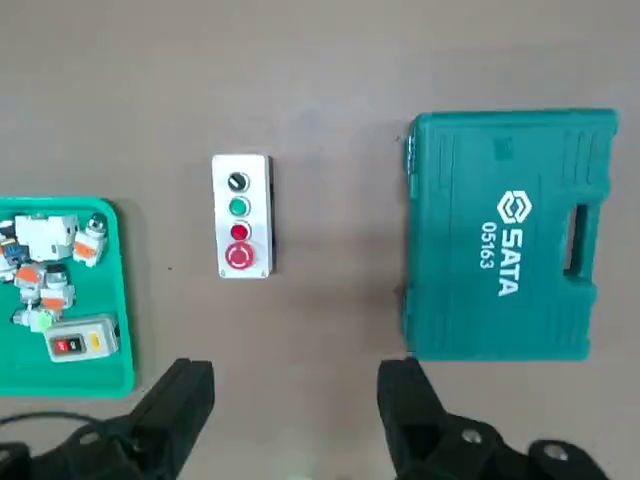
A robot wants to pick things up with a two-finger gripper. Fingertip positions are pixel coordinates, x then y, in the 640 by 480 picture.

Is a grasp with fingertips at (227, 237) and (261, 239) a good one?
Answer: No

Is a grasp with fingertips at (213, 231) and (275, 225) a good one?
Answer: Yes

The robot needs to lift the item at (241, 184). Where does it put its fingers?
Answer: [[213, 231], [275, 223]]

